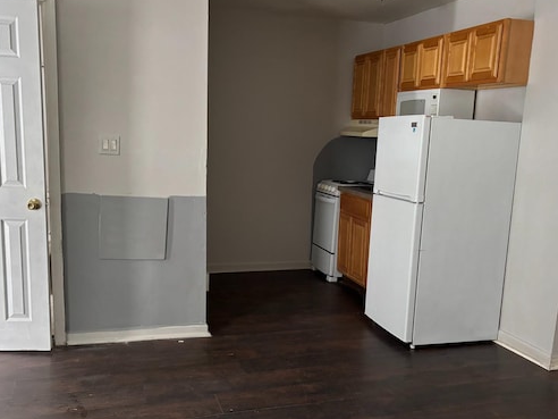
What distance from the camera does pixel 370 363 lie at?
326cm

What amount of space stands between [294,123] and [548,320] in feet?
9.95

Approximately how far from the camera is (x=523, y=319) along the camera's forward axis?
3.51 metres

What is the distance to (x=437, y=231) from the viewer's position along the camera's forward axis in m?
3.47

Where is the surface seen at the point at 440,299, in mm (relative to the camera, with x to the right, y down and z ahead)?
(1127, 626, 3550)

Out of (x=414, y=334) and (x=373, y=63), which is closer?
(x=414, y=334)

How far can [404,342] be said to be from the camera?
140 inches

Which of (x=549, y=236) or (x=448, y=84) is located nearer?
(x=549, y=236)

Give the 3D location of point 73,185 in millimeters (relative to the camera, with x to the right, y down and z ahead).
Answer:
(-1328, -153, 3243)

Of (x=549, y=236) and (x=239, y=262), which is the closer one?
(x=549, y=236)

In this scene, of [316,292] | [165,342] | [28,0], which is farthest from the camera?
[316,292]

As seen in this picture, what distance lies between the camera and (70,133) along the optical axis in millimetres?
3188

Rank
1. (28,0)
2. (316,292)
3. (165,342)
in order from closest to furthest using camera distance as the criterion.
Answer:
(28,0), (165,342), (316,292)

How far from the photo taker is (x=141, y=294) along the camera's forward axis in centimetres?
345

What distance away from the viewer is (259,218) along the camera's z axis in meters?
5.33

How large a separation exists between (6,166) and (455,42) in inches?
127

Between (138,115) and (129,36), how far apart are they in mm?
486

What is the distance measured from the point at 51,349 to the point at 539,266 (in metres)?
3.25

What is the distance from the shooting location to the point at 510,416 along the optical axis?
2.69 metres

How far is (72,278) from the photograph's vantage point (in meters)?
3.32

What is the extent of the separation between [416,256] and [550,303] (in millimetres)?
879

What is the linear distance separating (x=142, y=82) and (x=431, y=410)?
2607 mm

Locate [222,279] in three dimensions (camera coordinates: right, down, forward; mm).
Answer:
(-557, 696, 4985)
